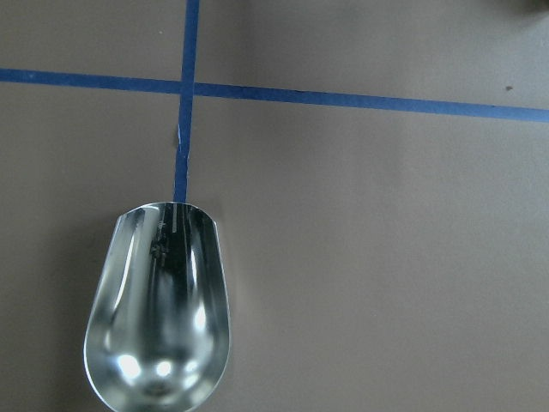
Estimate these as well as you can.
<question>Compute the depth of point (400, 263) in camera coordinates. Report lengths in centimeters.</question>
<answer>32.2 cm</answer>
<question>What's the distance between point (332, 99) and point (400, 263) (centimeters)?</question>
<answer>14.3 cm</answer>
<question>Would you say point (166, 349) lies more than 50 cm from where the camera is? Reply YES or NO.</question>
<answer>NO</answer>
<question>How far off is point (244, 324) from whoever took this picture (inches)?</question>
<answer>12.4 in</answer>
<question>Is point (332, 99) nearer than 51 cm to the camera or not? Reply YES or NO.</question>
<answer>YES</answer>
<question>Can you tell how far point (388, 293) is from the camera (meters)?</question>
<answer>0.321 m</answer>
